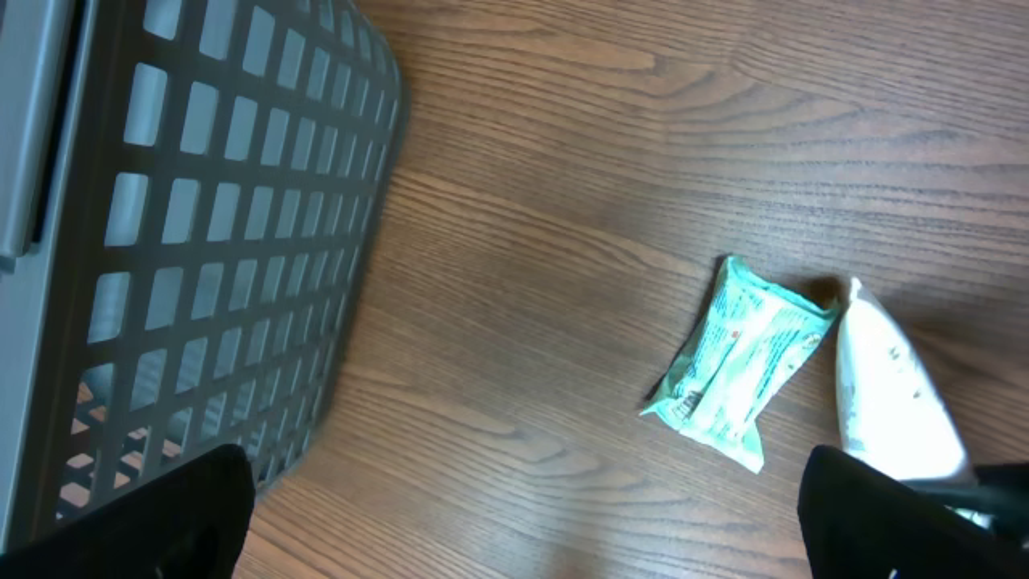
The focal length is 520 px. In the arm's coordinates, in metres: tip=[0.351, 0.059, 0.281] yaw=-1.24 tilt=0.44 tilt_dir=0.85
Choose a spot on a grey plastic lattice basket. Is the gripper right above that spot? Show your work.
Grey plastic lattice basket: at (222, 102)
Where the gripper would land: (605, 307)
Error right in the picture ~ -0.136 m
Error up in the picture ~ 0.096 m
Picture right, in the arm's axes = (cos(yaw), sin(yaw)) = (cos(-1.24), sin(-1.24)) = (0.325, -0.946)
Picture up, in the arm's axes = (-sin(yaw), cos(yaw)) = (0.946, 0.325)
Move = error right * picture right + error up * picture up = -0.136 * (0.325, -0.946) + 0.096 * (0.946, 0.325) = (0.047, 0.160) m
Target = tip + move = (0.351, 0.059) + (0.047, 0.160) = (0.398, 0.219) m
Distance to move = sqrt(0.047**2 + 0.160**2) = 0.167 m
Lined up (within 0.02 m)? 0.167 >= 0.02, so no
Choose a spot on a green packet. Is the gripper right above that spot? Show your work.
Green packet: at (762, 328)
Where the gripper would land: (605, 307)
Error right in the picture ~ 0.103 m
Error up in the picture ~ -0.009 m
Picture right, in the arm's axes = (cos(yaw), sin(yaw)) = (cos(-1.24), sin(-1.24)) = (0.325, -0.946)
Picture up, in the arm's axes = (-sin(yaw), cos(yaw)) = (0.946, 0.325)
Move = error right * picture right + error up * picture up = 0.103 * (0.325, -0.946) + (-0.009) * (0.946, 0.325) = (0.025, -0.100) m
Target = tip + move = (0.351, 0.059) + (0.025, -0.100) = (0.376, -0.041) m
Distance to move = sqrt(0.025**2 + (-0.100)**2) = 0.103 m
Lined up (within 0.02 m)? 0.103 >= 0.02, so no
